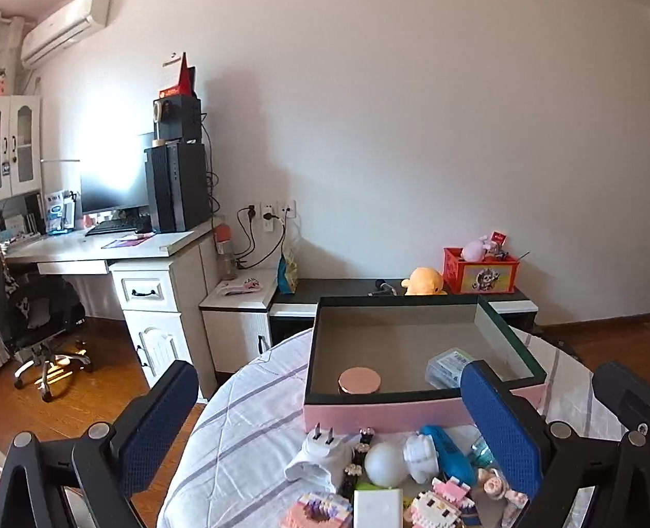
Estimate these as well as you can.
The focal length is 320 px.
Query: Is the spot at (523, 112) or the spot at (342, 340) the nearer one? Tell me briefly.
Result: Should be the spot at (342, 340).
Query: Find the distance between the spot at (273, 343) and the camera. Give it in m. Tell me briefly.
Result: Estimated at 1.30 m.
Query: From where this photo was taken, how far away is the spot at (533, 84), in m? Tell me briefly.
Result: About 1.20 m.
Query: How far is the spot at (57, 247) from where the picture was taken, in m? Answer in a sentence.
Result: Its depth is about 1.20 m.
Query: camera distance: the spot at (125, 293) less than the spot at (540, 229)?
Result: yes
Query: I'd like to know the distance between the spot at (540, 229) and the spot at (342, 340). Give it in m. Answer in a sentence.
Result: The distance is about 1.52 m.
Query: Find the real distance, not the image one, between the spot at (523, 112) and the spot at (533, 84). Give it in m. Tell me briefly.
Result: Roughly 0.20 m.
